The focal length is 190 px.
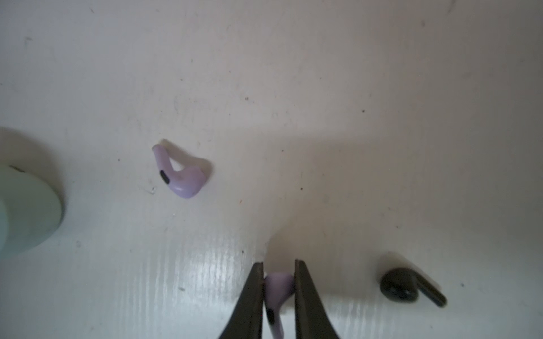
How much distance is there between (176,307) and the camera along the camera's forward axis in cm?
10.5

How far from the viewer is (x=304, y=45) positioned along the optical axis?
0.328 feet

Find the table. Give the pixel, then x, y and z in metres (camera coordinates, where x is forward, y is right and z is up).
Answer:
(352, 73), at (0.100, 0.039, 0.044)

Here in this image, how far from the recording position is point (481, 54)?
97 mm

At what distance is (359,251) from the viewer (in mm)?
102

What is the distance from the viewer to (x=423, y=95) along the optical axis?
0.323 feet

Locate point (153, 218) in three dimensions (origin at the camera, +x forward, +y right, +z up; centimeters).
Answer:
(10.3, -6.8, -2.8)

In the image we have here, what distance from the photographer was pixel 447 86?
0.098 m

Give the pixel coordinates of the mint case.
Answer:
[26,211]

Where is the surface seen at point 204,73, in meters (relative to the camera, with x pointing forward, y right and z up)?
(0.101, -0.039, 0.045)

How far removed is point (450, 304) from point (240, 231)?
0.116 m

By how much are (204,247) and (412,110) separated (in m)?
0.130

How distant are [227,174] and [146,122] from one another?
0.051m

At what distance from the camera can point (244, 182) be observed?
0.102 meters

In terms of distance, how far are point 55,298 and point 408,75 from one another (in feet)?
0.732

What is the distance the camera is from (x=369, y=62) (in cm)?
9.9
